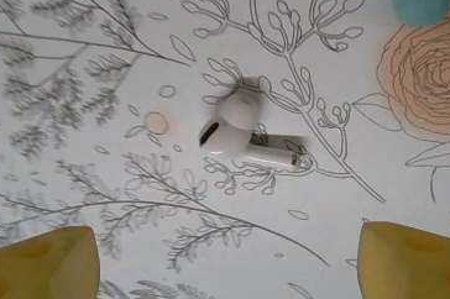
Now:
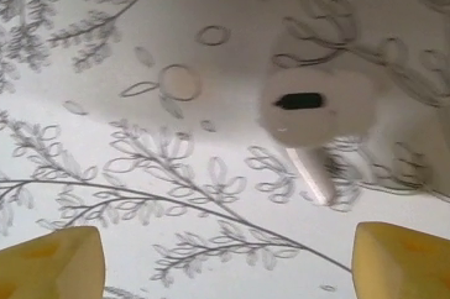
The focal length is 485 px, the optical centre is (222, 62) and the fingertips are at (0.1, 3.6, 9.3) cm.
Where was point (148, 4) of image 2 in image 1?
[130, 79]
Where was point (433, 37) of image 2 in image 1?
[283, 71]
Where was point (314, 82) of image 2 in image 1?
[228, 109]
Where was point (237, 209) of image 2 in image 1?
[207, 203]
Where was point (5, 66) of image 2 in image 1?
[59, 129]
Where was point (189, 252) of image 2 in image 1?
[186, 242]
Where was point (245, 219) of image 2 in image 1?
[214, 210]
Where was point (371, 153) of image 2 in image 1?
[273, 150]
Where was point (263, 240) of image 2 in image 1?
[229, 224]
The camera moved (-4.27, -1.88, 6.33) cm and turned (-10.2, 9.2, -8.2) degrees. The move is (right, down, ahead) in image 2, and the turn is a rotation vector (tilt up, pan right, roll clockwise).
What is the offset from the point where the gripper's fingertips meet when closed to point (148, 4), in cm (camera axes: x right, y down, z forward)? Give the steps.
In image 1: (130, 79)
Lens distortion: small
Corrected for the turn = (130, 79) rotated by (10.2, -9.2, 8.2) degrees = (49, -29)
Disparity in x = 49 − 148 = -99 px
Pixels from centre = 49 − 222 = -173 px
Depth = (focal length × move right − pixels from centre × move ahead) / disparity = (485 × (-4.27) − (-173) × 6.33) / (-99) = (-2070.95 − (-1095.09)) / (-99) = -975.86 / (-99) = 9.9 cm
Right of the camera = (x − centre x) × depth / focal length = (148 − 222) × 9.9 / 485 = -1.5 cm
Down from the camera = (y − centre y) × depth / focal length = (4 − 62) × 9.9 / 485 = -1.2 cm
Offset = (right, down, depth) − fingertips = (-1.5, -1.2, 9.9) − (0.1, 3.6, 9.3) = (-1.6, -4.8, 0.6) cm
Between the fingers? no
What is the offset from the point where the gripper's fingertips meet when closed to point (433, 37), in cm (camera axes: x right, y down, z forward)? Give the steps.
In image 1: (283, 71)
Lens distortion: small
Corrected for the turn = (283, 71) rotated by (10.2, -9.2, 8.2) degrees = (209, -13)
Disparity in x = 209 − 433 = -224 px
Pixels from centre = 209 − 222 = -13 px
Depth = (focal length × move right − pixels from centre × move ahead) / disparity = (485 × (-4.27) − (-13) × 6.33) / (-224) = (-2070.95 − (-82.29)) / (-224) = -1988.66 / (-224) = 8.9 cm
Right of the camera = (x − centre x) × depth / focal length = (433 − 222) × 8.9 / 485 = 3.9 cm
Down from the camera = (y − centre y) × depth / focal length = (37 − 62) × 8.9 / 485 = -0.5 cm
Offset = (right, down, depth) − fingertips = (3.9, -0.5, 8.9) − (0.1, 3.6, 9.3) = (3.8, -4.1, -0.4) cm
Between the fingers? no
